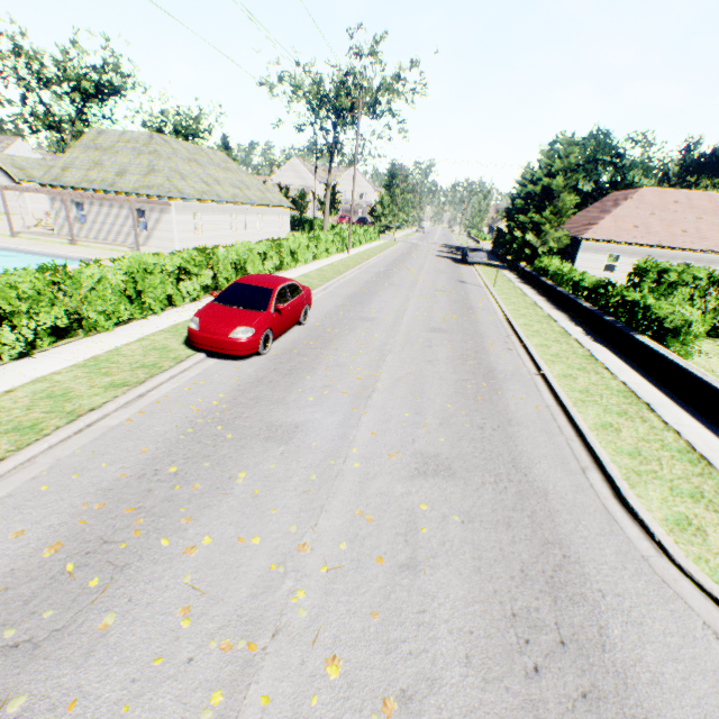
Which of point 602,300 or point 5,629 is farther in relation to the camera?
point 602,300

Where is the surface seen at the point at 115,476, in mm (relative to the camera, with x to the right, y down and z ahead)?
(-3483, 1674, 5125)

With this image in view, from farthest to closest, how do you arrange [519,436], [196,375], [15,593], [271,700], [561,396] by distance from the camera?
[561,396]
[196,375]
[519,436]
[15,593]
[271,700]

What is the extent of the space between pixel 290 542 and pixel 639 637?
385 centimetres

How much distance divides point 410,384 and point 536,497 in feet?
12.7

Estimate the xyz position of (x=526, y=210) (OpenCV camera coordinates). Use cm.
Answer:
(1674, -1493, 3606)

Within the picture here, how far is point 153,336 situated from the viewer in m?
9.87

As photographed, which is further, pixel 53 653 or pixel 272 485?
pixel 272 485

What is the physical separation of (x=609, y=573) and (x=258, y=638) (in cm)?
412

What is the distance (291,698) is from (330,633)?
0.59 meters

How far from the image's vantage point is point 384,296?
17.9 metres

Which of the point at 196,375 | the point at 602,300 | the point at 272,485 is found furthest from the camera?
the point at 602,300

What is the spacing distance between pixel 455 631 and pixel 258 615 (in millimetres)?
1970

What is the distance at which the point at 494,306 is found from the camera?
18.2m

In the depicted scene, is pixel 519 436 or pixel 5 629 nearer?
pixel 5 629

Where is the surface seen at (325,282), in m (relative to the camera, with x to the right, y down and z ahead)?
(-1.83, -4.10, 19.17)

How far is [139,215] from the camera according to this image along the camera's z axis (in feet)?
83.3

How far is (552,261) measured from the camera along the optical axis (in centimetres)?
2375

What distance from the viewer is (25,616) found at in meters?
3.39

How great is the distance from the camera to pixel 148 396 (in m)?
7.23

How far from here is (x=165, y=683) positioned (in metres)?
3.02

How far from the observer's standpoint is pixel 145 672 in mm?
3072

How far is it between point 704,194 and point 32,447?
144ft
